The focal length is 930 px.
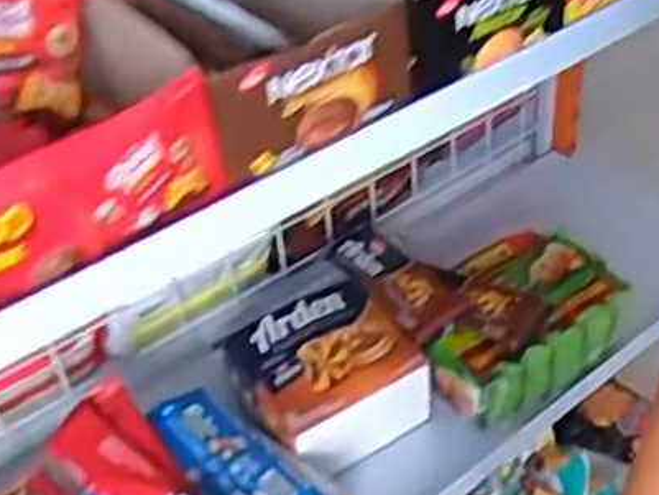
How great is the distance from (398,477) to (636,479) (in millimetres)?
421

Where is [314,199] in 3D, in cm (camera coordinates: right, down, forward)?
(-0.8, -2.7, 53.0)

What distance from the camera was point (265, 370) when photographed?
835 mm

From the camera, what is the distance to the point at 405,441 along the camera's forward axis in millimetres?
860

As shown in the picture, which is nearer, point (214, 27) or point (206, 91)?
point (206, 91)

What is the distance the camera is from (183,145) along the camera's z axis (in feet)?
1.51

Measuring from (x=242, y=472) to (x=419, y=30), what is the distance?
16.65 inches

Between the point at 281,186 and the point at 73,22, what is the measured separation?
0.488 ft

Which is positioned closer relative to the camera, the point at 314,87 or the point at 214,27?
the point at 314,87

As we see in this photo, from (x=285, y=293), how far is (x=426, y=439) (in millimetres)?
240

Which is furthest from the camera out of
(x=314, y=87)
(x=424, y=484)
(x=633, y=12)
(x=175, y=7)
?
(x=424, y=484)

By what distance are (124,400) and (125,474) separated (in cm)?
7.6

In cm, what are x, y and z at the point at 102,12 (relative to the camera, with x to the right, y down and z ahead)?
(-12.7, -13.2, 52.7)

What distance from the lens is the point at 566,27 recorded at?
1.934 ft

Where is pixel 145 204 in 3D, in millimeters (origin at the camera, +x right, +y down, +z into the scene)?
(-89, -21, 460)

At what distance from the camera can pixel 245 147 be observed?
0.48 metres

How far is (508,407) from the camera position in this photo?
849 millimetres

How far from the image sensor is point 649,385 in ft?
4.21

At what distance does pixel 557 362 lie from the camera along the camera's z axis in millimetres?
858

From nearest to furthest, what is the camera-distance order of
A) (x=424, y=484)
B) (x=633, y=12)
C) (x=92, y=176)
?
(x=92, y=176), (x=633, y=12), (x=424, y=484)

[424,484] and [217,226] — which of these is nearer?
[217,226]

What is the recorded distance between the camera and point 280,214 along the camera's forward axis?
51.8cm

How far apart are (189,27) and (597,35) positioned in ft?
0.89
